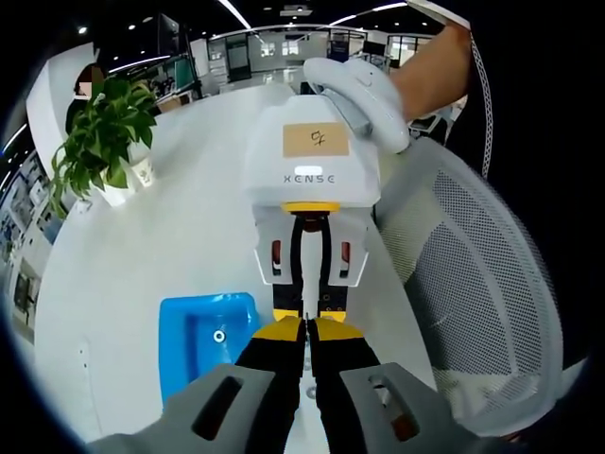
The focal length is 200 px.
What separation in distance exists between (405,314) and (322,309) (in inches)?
5.86

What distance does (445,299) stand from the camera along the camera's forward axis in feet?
0.71

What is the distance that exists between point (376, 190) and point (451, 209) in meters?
0.22

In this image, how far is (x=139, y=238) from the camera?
30.6 cm

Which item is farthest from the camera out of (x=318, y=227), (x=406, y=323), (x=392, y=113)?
(x=406, y=323)

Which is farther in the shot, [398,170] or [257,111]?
[257,111]

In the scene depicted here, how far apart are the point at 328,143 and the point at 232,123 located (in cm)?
74.6

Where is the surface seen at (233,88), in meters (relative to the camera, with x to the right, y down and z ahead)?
(-1.689, -3.223, 3.541)

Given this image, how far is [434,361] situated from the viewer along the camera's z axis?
0.636ft

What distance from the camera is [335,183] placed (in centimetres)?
7.3

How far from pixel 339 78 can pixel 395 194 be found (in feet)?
0.88

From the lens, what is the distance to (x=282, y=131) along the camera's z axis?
0.07 meters

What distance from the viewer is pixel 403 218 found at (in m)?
0.30

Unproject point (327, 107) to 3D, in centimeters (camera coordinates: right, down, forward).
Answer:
(0.9, -5.2, 7.5)

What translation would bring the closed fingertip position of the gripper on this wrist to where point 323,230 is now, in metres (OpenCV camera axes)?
(0.009, -0.057, 0.029)

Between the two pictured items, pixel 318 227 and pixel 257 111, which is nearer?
pixel 318 227

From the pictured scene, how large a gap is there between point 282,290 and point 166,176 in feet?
1.67

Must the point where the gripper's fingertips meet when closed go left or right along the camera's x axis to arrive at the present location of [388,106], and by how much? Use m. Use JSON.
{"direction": "right", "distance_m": 0.031}

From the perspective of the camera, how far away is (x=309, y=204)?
0.08m

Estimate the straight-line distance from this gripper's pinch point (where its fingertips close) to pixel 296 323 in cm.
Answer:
1.4

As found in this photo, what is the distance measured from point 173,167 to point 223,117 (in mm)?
391

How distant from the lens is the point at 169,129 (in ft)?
2.42

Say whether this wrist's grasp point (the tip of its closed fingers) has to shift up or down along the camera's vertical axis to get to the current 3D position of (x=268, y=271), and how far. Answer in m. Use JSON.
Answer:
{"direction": "up", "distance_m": 0.025}

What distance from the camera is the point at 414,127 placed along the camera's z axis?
1.60 metres

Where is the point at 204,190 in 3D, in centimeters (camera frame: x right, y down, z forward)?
(-22.1, -8.2, 38.8)

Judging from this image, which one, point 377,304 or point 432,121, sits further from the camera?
point 432,121

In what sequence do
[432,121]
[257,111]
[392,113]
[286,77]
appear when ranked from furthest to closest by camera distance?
[286,77] > [432,121] > [257,111] > [392,113]
